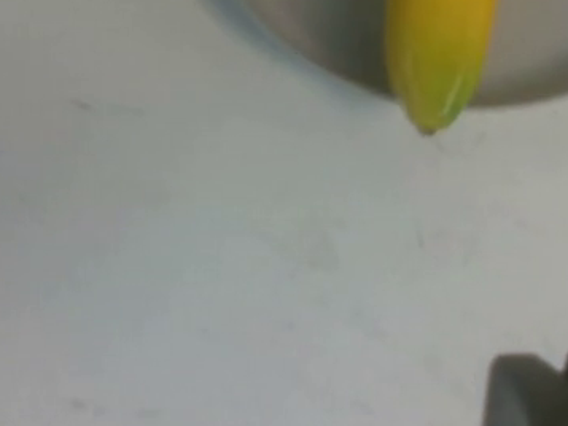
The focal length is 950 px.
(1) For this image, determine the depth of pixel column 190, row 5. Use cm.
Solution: 36.1 cm
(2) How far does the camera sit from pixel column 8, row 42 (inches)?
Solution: 13.8 in
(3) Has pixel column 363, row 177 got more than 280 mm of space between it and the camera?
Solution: yes
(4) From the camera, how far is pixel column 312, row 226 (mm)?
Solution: 359 mm
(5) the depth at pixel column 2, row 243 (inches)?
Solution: 13.4 in
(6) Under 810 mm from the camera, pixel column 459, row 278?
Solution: yes
